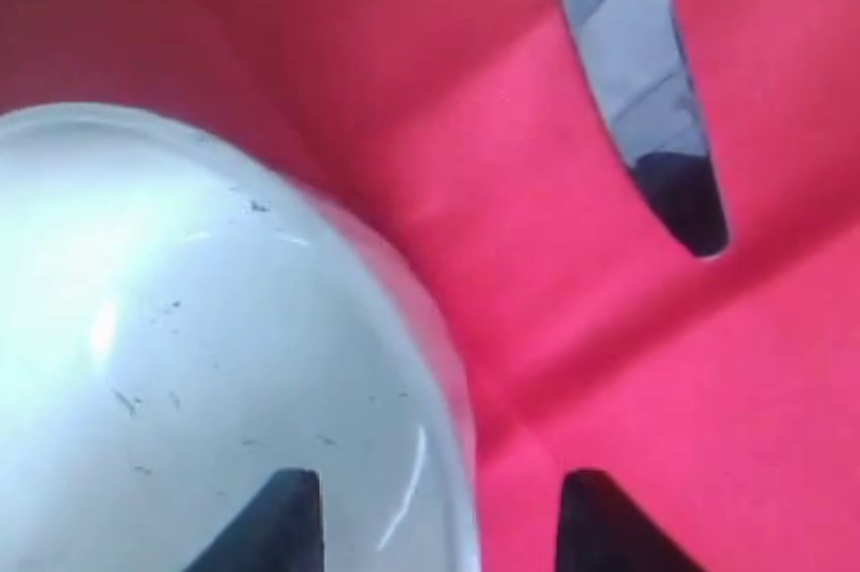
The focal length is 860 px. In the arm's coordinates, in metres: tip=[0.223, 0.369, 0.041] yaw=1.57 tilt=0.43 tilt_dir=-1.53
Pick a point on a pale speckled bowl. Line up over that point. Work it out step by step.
Pale speckled bowl: pixel (139, 413)
Going straight down, the gripper lands at: (444, 504)
Error right in the picture ≈ -0.090 m
Error up in the picture ≈ -0.026 m, ignoring height (the point only appears above the landing spot because of the viewpoint)
Picture right, in the arm's axes = (cos(yaw), sin(yaw)) = (cos(1.57), sin(1.57)) = (0.001, 1.000)
Picture up, in the arm's axes = (-sin(yaw), cos(yaw)) = (-1.000, 0.001)
Move = error right · picture right + error up · picture up = -0.090 · (0.001, 1.000) + (-0.026) · (-1.000, 0.001) = (0.026, -0.090) m
New position = tip + move = (0.223, 0.369) + (0.026, -0.090) = (0.249, 0.279) m
Distance to move = √(0.026² + (-0.090)²) = 0.094 m
Lined up before moving (within 0.02 m)? 0.094 ≥ 0.02, so no
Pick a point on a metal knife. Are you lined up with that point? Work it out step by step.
Metal knife: pixel (632, 65)
Going straight down, the gripper lands at: (444, 504)
Error right in the picture ≈ 0.009 m
Error up in the picture ≈ 0.057 m
Picture right, in the arm's axes = (cos(yaw), sin(yaw)) = (cos(1.57), sin(1.57)) = (0.001, 1.000)
Picture up, in the arm's axes = (-sin(yaw), cos(yaw)) = (-1.000, 0.001)
Move = error right · picture right + error up · picture up = 0.009 · (0.001, 1.000) + 0.057 · (-1.000, 0.001) = (-0.057, 0.009) m
New position = tip + move = (0.223, 0.369) + (-0.057, 0.009) = (0.166, 0.378) m
Distance to move = √((-0.057)² + 0.009²) = 0.058 m
Lined up (within 0.02 m)? 0.058 ≥ 0.02, so no
